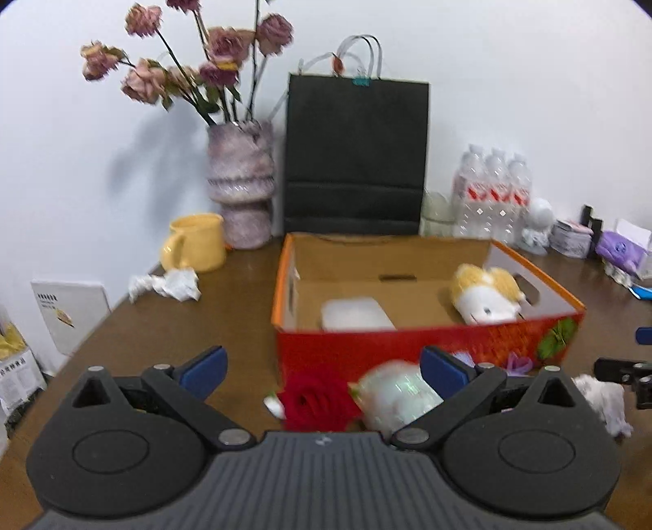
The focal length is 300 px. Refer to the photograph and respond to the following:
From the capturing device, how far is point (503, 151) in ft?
1.833

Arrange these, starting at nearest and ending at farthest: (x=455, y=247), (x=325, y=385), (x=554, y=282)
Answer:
(x=325, y=385)
(x=554, y=282)
(x=455, y=247)

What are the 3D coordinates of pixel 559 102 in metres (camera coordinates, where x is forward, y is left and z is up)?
(0.517, -0.610, 0.443)

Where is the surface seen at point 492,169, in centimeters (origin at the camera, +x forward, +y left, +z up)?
(58.0, -37.5, 23.2)

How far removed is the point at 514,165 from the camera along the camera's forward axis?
57.8cm

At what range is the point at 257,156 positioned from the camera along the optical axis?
1.654 ft

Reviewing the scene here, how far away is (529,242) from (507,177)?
178 mm

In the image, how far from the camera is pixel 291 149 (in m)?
0.495

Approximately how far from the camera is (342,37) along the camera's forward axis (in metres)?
0.496

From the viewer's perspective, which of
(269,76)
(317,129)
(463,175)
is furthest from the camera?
(463,175)

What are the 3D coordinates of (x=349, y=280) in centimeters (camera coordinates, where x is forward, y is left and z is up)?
(46.0, -3.8, -1.1)

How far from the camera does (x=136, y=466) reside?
42 millimetres

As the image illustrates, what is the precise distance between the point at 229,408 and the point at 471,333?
0.714 feet

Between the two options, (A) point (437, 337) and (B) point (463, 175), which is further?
(B) point (463, 175)

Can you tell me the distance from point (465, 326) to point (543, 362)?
151mm

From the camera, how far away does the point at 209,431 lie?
0.060 m

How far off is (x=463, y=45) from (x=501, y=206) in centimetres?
38.8

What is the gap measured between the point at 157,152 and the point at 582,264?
1.081m

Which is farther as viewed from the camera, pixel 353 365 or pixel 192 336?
pixel 192 336

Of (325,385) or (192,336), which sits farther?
(192,336)

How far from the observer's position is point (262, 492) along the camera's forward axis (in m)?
0.043

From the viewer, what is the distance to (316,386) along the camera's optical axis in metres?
0.203

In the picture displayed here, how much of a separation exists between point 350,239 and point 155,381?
1.232 feet
